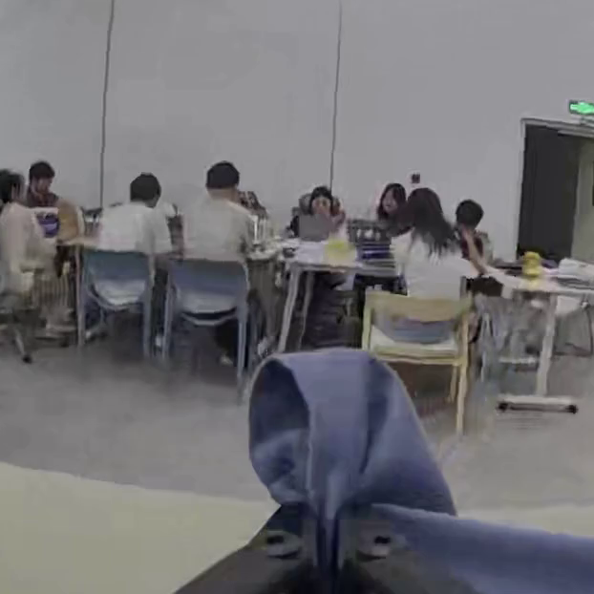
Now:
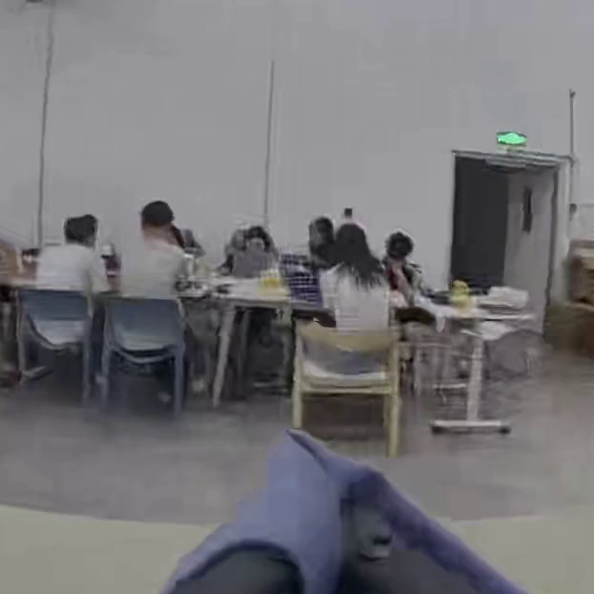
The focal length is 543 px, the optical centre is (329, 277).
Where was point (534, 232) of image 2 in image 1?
out of view
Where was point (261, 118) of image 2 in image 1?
[327, 81]
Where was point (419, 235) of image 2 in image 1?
[489, 203]
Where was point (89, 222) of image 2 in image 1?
[152, 182]
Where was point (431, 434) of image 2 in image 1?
[497, 410]
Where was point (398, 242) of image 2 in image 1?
[468, 209]
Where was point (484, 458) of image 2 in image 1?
[552, 437]
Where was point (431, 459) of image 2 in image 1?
[497, 437]
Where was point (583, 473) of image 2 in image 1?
out of view
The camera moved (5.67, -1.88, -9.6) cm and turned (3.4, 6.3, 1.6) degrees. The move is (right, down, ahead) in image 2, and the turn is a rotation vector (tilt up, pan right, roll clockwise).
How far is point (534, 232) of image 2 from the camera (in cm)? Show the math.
In image 1: out of view, so can't triangulate
Estimated depth: about 666.5 cm
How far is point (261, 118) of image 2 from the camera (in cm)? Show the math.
In image 1: (327, 81)
Lens distortion: too large to triangulate
Estimated depth: about 571.0 cm
